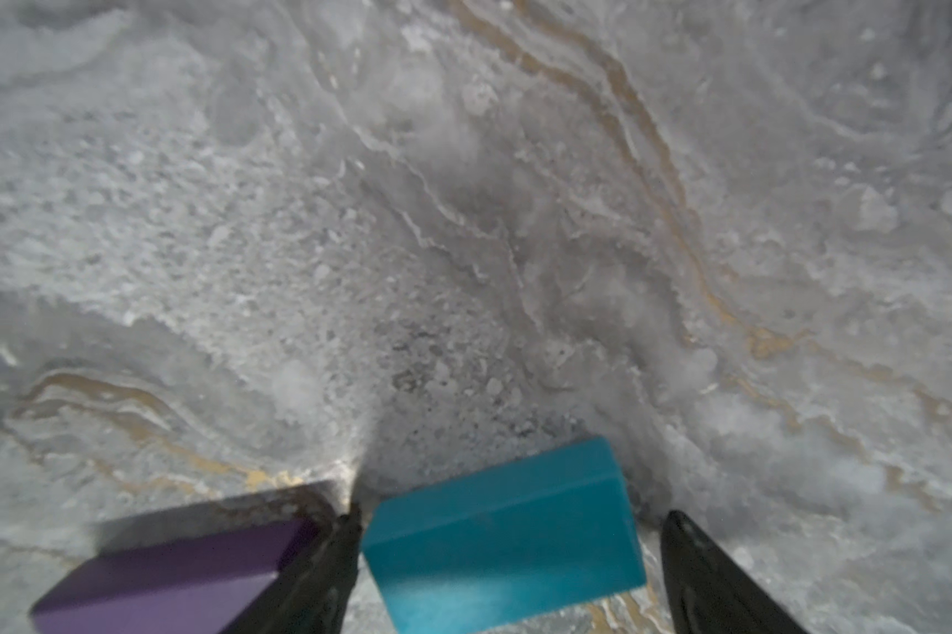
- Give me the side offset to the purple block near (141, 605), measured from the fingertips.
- Left 8.6 cm
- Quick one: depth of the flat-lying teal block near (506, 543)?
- Approx. 8.3 cm
